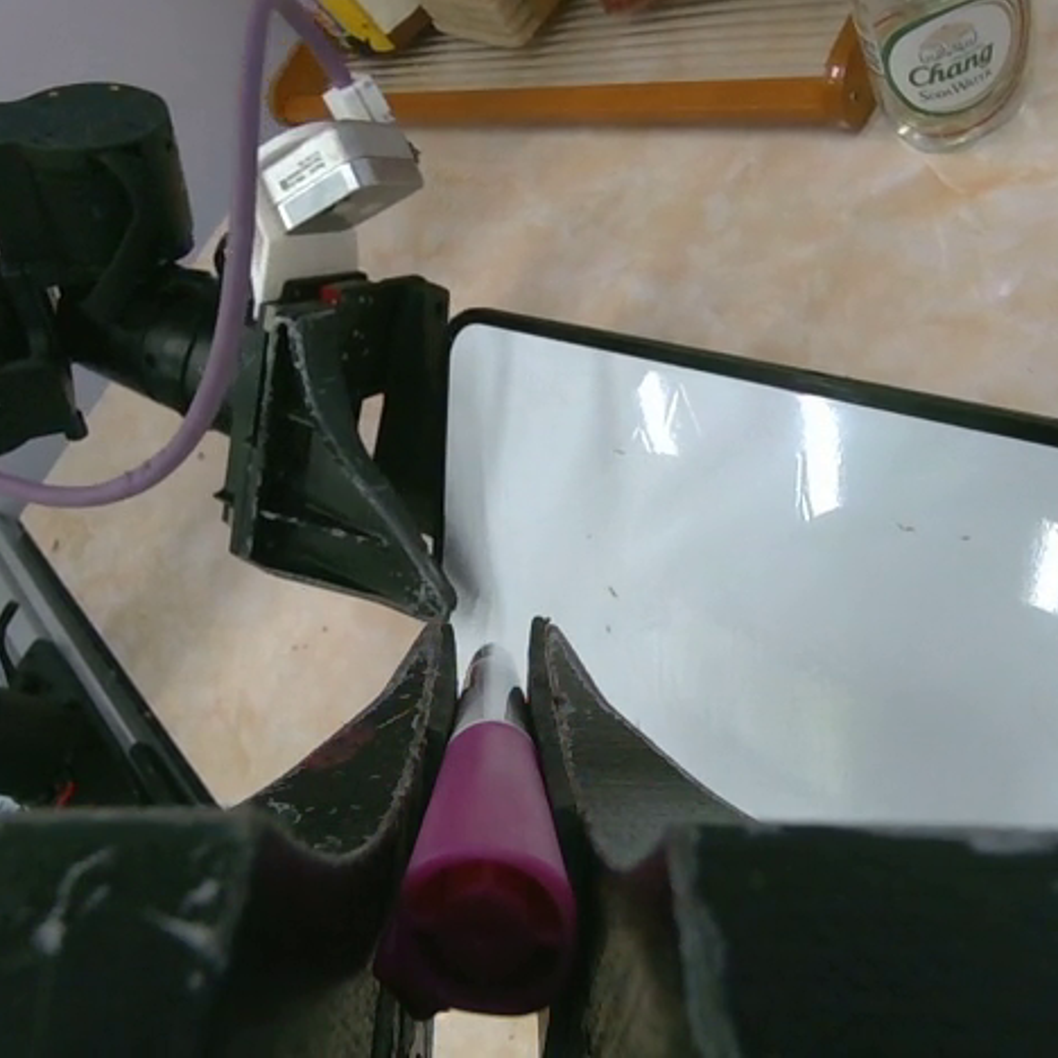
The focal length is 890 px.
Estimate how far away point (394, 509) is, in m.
0.31
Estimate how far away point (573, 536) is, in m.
0.29
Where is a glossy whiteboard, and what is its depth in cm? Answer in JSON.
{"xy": [866, 616], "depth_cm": 22.8}
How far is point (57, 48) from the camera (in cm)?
65.7
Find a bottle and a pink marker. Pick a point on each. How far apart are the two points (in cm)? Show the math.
Bottle: pixel (946, 39), depth: about 34.4 cm
Pink marker: pixel (480, 934), depth: about 7.0 cm
Offset in the image plane: about 28.0 cm
Depth offset = 34.4 - 7.0 = 27.4 cm
Distance = sqrt(offset in the image plane^2 + depth offset^2) = sqrt(28.0^2 + 27.4^2) = 39.2 cm
